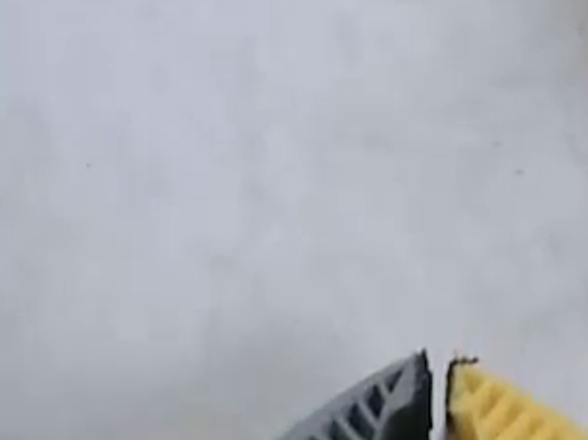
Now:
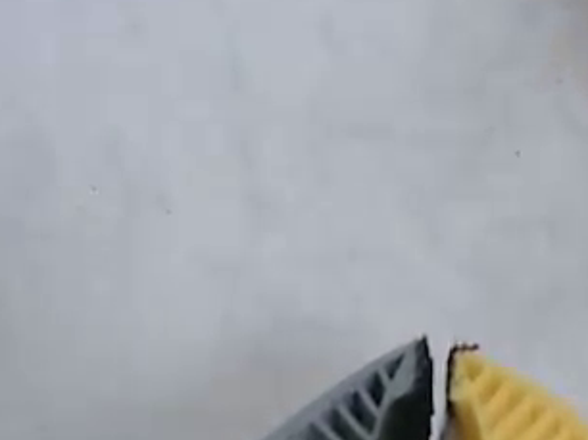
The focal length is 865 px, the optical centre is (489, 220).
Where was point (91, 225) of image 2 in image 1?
[83, 210]
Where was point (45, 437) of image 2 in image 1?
[22, 422]
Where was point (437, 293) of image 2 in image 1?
[431, 306]
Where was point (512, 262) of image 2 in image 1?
[508, 281]
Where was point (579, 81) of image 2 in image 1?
[586, 106]
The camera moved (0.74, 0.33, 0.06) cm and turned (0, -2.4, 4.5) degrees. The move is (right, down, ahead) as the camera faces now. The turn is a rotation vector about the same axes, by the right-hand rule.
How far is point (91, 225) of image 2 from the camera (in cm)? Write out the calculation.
Match in image 1: (83, 210)
Lens distortion: small
Corrected for the turn = (83, 210) rotated by (0, 2.4, -4.5) degrees = (127, 240)
Shift in x = 127 - 91 = 36 px
Pixels from centre = 127 - 489 = -362 px
Depth = (focal length * move right - pixels from centre * move ahead) / shift = (865 * 0.74 - (-362) * 0.06) / 36 = (640.1 - (-21.72)) / 36 = 661.82 / 36 = 18.4 cm
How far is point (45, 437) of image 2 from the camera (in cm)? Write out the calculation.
Match in image 1: (22, 422)
Lens distortion: small
Corrected for the turn = (22, 422) rotated by (0, 2.4, -4.5) degrees = (85, 452)
Shift in x = 85 - 45 = 40 px
Pixels from centre = 85 - 489 = -404 px
Depth = (focal length * move right - pixels from centre * move ahead) / shift = (865 * 0.74 - (-404) * 0.06) / 40 = (640.1 - (-24.24)) / 40 = 664.34 / 40 = 16.6 cm
